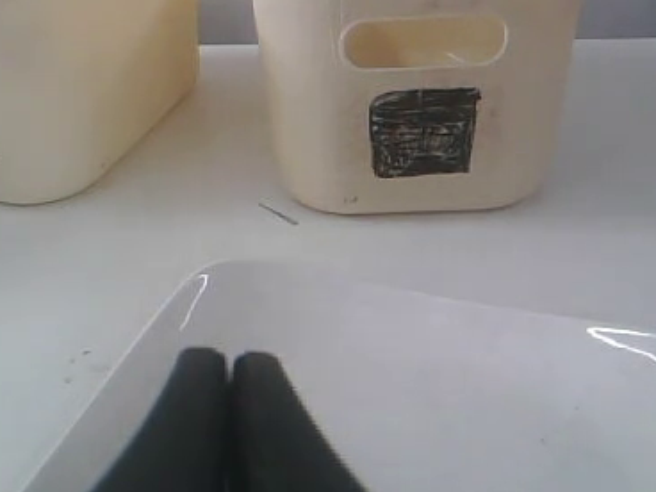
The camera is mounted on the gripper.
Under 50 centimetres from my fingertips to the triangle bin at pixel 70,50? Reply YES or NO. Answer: YES
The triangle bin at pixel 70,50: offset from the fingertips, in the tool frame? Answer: left: 8.1 centimetres / down: 3.4 centimetres / forward: 37.4 centimetres
